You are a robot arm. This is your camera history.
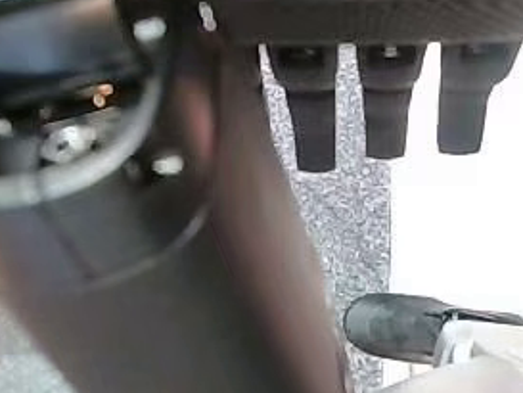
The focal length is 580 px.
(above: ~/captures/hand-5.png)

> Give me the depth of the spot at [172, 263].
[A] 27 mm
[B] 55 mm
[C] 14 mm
[B] 55 mm
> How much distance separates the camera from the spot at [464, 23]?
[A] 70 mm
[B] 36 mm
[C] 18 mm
[A] 70 mm
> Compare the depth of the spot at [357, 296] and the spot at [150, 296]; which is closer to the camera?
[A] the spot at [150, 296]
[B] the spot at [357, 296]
[A] the spot at [150, 296]
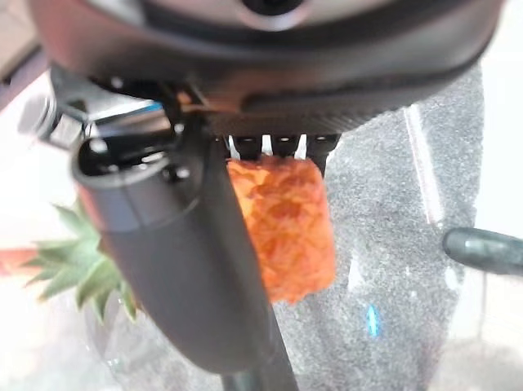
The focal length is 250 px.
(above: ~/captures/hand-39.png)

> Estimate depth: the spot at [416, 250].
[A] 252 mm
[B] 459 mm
[B] 459 mm
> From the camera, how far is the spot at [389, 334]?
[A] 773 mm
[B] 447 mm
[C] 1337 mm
[B] 447 mm
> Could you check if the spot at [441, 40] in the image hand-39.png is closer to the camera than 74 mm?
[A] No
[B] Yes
[B] Yes
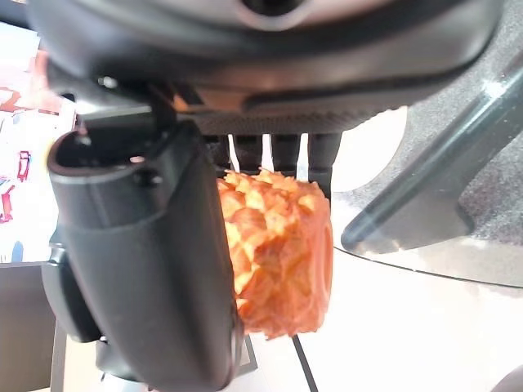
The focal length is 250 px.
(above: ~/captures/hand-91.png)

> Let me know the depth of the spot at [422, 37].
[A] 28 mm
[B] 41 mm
[B] 41 mm
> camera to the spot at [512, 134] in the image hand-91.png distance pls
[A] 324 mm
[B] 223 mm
[B] 223 mm
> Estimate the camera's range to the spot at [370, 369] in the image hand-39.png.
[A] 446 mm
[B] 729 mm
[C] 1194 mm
[A] 446 mm
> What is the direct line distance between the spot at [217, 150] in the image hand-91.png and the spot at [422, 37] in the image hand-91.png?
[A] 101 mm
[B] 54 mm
[A] 101 mm
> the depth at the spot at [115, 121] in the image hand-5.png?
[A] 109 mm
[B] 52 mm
[B] 52 mm
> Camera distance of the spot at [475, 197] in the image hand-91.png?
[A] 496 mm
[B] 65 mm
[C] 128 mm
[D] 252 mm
[D] 252 mm
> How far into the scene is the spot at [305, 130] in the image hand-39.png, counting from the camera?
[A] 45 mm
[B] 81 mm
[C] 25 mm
[B] 81 mm
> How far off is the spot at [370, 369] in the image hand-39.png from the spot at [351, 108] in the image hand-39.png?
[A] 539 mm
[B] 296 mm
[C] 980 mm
[A] 539 mm
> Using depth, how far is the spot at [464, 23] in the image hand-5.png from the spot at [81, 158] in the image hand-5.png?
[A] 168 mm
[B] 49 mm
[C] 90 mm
[B] 49 mm
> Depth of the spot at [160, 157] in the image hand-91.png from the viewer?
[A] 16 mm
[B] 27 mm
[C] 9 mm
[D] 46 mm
[D] 46 mm
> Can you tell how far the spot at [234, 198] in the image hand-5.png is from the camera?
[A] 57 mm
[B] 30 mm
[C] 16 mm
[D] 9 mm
[A] 57 mm
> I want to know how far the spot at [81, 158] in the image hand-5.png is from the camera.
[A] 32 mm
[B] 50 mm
[B] 50 mm
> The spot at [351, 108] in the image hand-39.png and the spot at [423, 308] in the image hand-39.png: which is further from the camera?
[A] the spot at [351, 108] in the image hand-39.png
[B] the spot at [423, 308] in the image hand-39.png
[B] the spot at [423, 308] in the image hand-39.png
